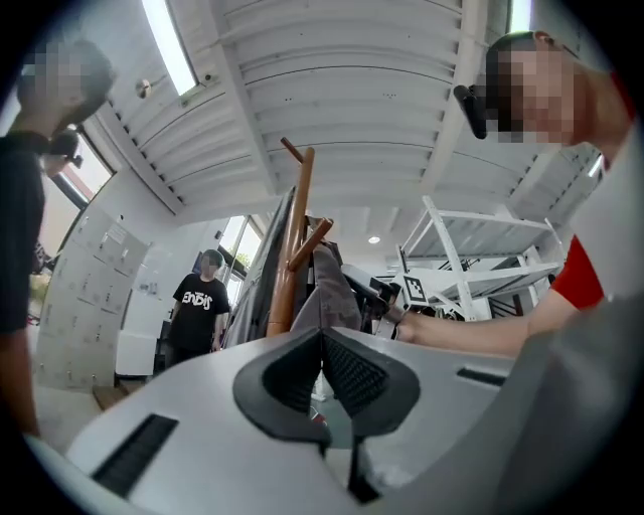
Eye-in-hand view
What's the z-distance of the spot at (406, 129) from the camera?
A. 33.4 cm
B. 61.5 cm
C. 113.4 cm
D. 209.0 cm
C
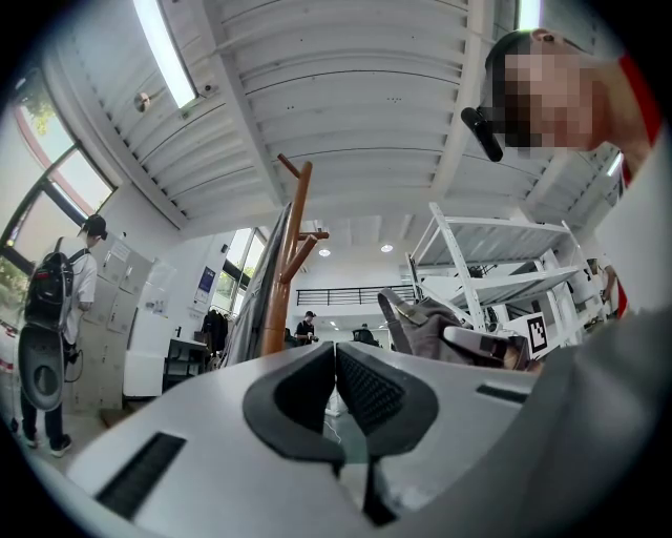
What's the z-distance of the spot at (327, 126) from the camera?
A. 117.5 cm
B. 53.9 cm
A
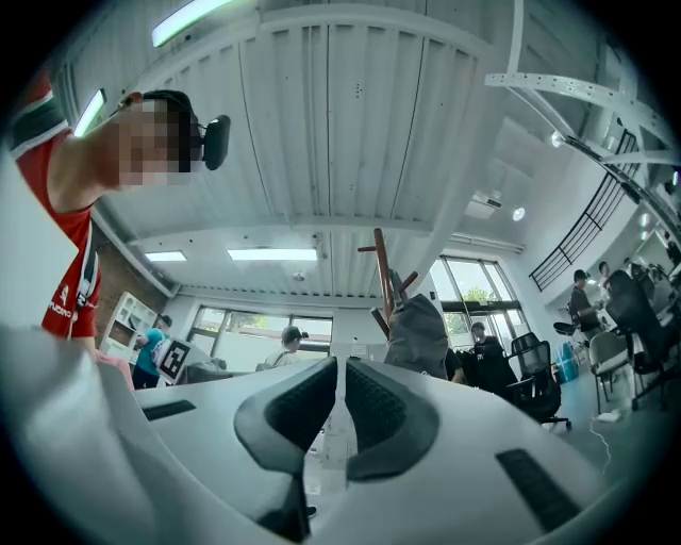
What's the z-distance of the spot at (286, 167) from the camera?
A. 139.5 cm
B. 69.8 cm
A
